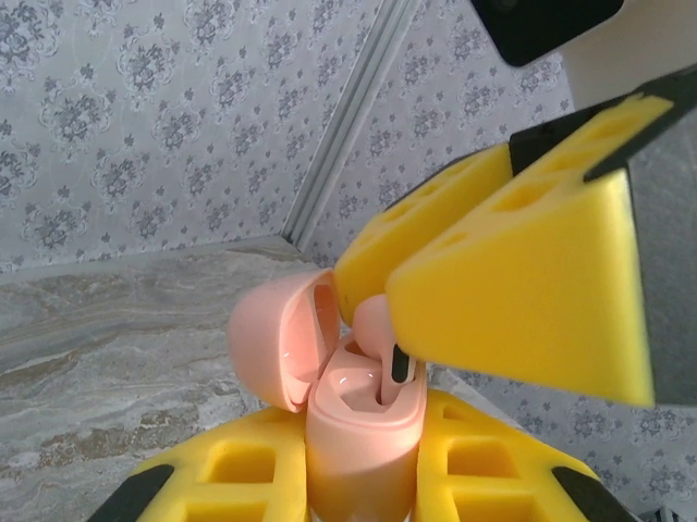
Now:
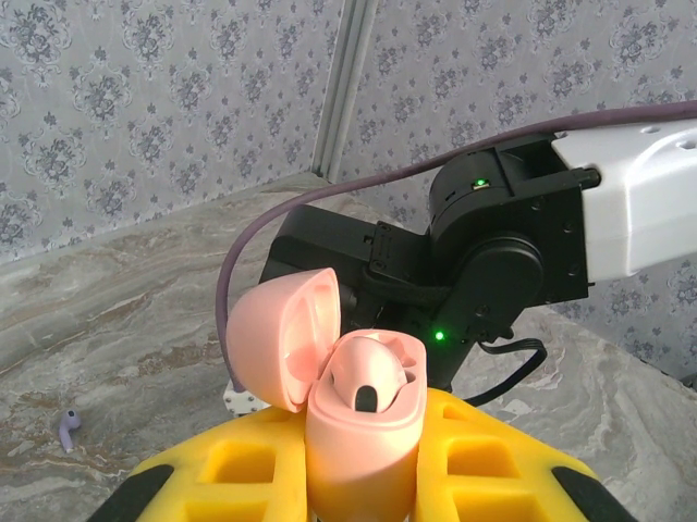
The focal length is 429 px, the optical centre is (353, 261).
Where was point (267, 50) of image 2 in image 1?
[265, 108]
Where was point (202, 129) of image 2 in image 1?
[178, 173]
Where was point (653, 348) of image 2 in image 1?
[613, 477]
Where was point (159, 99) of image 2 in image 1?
[140, 132]
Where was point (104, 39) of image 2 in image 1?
[95, 57]
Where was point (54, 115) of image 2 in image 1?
[11, 125]
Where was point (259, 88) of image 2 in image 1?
[249, 143]
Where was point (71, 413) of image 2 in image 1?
out of view
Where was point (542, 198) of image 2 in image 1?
moved
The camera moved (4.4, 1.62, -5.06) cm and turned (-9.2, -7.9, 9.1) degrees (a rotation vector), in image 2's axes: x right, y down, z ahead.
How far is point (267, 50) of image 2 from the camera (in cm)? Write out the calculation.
Same point in image 1: (265, 108)
Lens distortion: small
With the camera's turn undone = (265, 108) rotated by (9.2, 7.9, -9.1) degrees = (292, 42)
Disparity in x = 292 − 267 = 25 px
Pixels from centre = 292 − 353 = -61 px
Depth = (focal length × move right − pixels from centre × move ahead) ÷ disparity = (429 × 4.4 − (-61) × (-5.06)) ÷ 25 = (1887.6 − 308.66) ÷ 25 = 1578.94 ÷ 25 = 63.2 cm
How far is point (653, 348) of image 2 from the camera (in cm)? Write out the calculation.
Same point in image 1: (613, 477)
Lens distortion: small
With the camera's turn undone = (613, 477) rotated by (9.2, 7.9, -9.1) degrees = (710, 365)
Disparity in x = 710 − 653 = 57 px
Pixels from centre = 710 − 353 = 357 px
Depth = (focal length × move right − pixels from centre × move ahead) ÷ disparity = (429 × 4.4 − 357 × (-5.06)) ÷ 57 = (1887.6 − (-1806.42)) ÷ 57 = 3694.02 ÷ 57 = 64.8 cm
